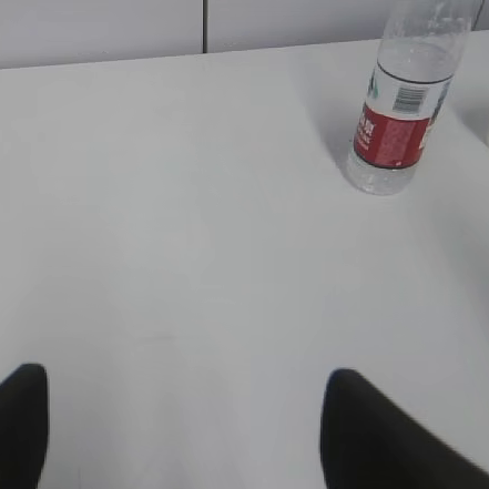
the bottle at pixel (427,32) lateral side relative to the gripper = right
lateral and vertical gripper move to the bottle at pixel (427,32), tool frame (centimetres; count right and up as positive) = (17.5, 7.5)
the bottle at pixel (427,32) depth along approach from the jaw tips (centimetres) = 32.7
